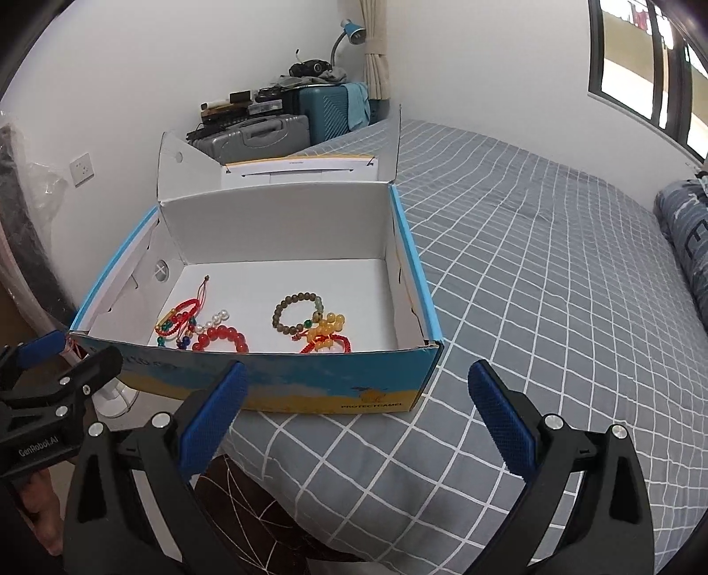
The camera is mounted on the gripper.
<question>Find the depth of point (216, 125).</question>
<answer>73.8 cm, roughly.</answer>
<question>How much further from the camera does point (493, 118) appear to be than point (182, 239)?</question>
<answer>I'd say 59.8 cm.</answer>
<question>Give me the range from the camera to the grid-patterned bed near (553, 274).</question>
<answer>Depth: 39.7 cm.</answer>
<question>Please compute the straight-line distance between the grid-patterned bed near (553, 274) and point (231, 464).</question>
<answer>Straight line: 61.6 cm.</answer>
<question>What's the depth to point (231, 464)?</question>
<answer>Looks like 31.4 cm.</answer>
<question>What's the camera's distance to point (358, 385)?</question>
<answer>Approximately 18.6 cm.</answer>
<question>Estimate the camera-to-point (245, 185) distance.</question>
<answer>51.5 cm.</answer>
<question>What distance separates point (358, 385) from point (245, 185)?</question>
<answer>Looks like 50.2 cm.</answer>
